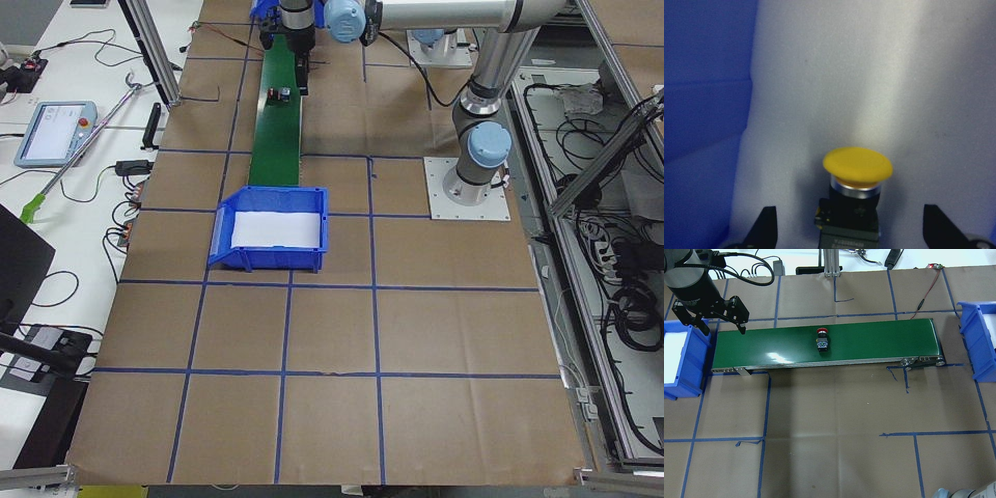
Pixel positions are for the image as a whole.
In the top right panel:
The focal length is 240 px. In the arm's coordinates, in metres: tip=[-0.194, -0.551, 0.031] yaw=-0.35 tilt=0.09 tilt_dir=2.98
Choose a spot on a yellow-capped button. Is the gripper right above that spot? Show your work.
Yellow-capped button: pixel (857, 171)
Spot straight below the gripper: (848, 211)
Offset right in the picture ~ 0.005 m
Offset up in the picture ~ 0.037 m
Picture right, in the arm's axes = (cos(yaw), sin(yaw)) = (cos(-0.35), sin(-0.35)) = (0.939, -0.343)
Picture up, in the arm's axes = (-sin(yaw), cos(yaw)) = (0.343, 0.939)
Move = offset right * picture right + offset up * picture up = 0.005 * (0.939, -0.343) + 0.037 * (0.343, 0.939) = (0.017, 0.033) m
New position = tip + move = (-0.194, -0.551) + (0.017, 0.033) = (-0.177, -0.518) m
Distance to move = sqrt(0.017**2 + 0.033**2) = 0.037 m
Lined up (within 0.02 m)? 0.037 >= 0.02, so no
